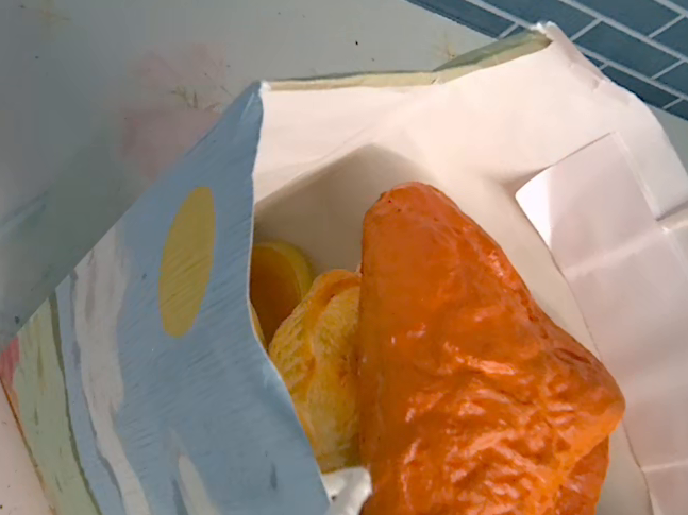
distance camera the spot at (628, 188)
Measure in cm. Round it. 21 centimetres
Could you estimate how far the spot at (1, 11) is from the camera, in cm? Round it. 40 centimetres
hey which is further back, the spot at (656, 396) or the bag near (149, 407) the spot at (656, 396)
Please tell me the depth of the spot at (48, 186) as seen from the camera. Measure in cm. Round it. 39 centimetres
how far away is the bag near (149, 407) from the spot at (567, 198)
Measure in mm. 135 millimetres
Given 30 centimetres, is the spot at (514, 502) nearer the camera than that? yes
